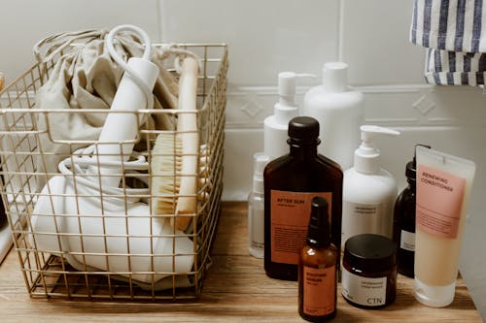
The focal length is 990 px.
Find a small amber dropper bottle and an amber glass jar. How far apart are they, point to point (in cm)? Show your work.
Small amber dropper bottle: pixel (318, 268), depth ≈ 107.0 cm
Amber glass jar: pixel (369, 271), depth ≈ 109.6 cm
Offset in the image plane ≈ 5.9 cm
Depth offset = 109.6 - 107.0 = 2.6 cm
Distance = √(offset in the image plane² + depth offset²) = √(5.9² + 2.6²) = 6.4 cm
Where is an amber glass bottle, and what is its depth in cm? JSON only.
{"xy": [298, 198], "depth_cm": 112.8}
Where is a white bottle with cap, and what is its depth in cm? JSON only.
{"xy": [368, 189], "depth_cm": 117.0}
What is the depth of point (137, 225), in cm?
111.3
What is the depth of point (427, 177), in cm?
108.7
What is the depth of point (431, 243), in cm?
109.8
